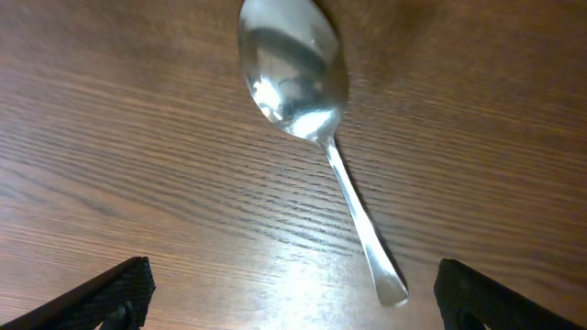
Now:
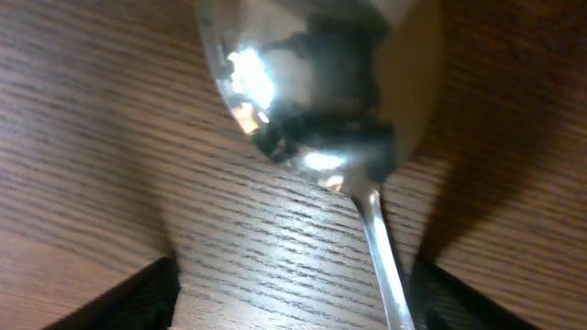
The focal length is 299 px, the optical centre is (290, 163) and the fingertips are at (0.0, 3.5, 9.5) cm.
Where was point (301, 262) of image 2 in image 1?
[301, 200]
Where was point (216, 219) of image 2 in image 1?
[249, 176]
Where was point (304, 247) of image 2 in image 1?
[302, 190]
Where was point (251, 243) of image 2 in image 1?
[271, 190]
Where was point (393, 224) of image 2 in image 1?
[350, 167]
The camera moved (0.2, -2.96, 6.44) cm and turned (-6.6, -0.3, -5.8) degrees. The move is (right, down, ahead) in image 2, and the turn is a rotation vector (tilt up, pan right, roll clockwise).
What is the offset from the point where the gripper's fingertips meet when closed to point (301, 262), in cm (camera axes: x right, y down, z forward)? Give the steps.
Same point in image 1: (301, 200)
Lens distortion: small
With the camera's turn undone = (301, 200) rotated by (6.6, 0.3, 5.8) degrees = (300, 166)
Shift in y = 166 - 262 = -96 px
Pixels from centre = 166 - 163 = 3 px
Depth = (focal length * move down - pixels from centre * move ahead) / shift = (299 * (-2.96) - 3 * 6.44) / (-96) = (-885.04 - 19.32) / (-96) = -904.36 / (-96) = 9.4 cm
Right of the camera = (x - centre x) * depth / focal length = (301 - 290) * 9.4 / 299 = 0.3 cm
Down from the camera = (y - centre y) * depth / focal length = (262 - 163) * 9.4 / 299 = 3.1 cm
Offset = (right, down, depth) - fingertips = (0.3, 3.1, 9.4) - (0.0, 3.5, 9.5) = (0.3, -0.4, -0.1) cm
Would the fingertips close on that exact spot? yes
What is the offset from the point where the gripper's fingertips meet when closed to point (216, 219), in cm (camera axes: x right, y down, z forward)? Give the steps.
Same point in image 1: (249, 176)
Lens distortion: small
With the camera's turn undone = (249, 176) rotated by (6.6, 0.3, 5.8) degrees = (251, 137)
Shift in y = 137 - 219 = -82 px
Pixels from centre = 137 - 163 = -26 px
Depth = (focal length * move down - pixels from centre * move ahead) / shift = (299 * (-2.96) - (-26) * 6.44) / (-82) = (-885.04 - (-167.44)) / (-82) = -717.6 / (-82) = 8.8 cm
Right of the camera = (x - centre x) * depth / focal length = (216 - 290) * 8.8 / 299 = -2.2 cm
Down from the camera = (y - centre y) * depth / focal length = (219 - 163) * 8.8 / 299 = 1.6 cm
Offset = (right, down, depth) - fingertips = (-2.2, 1.6, 8.8) - (0.0, 3.5, 9.5) = (-2.2, -1.9, -0.7) cm
Would the fingertips close on that exact spot? no
